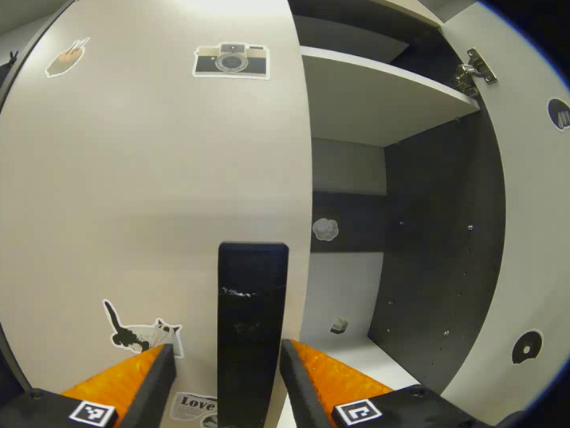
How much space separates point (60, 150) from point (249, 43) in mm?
156

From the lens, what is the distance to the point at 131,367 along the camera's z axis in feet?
0.286

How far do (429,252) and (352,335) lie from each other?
10.26 inches

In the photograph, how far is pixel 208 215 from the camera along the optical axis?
0.135 meters

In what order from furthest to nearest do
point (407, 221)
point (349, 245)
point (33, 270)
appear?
point (349, 245)
point (407, 221)
point (33, 270)

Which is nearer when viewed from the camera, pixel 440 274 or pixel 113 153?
pixel 113 153

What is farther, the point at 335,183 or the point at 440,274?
the point at 335,183

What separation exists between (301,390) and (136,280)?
4.48 inches

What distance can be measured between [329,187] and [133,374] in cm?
43.2

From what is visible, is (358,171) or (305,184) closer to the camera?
(305,184)

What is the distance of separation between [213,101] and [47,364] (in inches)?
10.74

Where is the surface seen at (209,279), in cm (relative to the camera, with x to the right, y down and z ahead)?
(-4.2, 4.2, 13.5)

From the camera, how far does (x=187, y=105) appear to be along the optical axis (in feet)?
0.439

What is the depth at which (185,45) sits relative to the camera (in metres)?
0.134

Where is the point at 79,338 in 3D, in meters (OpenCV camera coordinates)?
(-0.140, 0.102, 0.116)

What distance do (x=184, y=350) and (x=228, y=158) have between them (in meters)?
0.138

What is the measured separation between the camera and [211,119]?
0.448 ft

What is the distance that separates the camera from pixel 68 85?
115 mm

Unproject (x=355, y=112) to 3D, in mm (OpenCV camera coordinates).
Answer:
(106, -160, 329)

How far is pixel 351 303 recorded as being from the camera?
0.471 m

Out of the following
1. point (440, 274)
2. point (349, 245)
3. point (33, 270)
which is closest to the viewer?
point (33, 270)

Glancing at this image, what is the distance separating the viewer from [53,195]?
0.375 ft

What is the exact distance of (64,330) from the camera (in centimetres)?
11.3
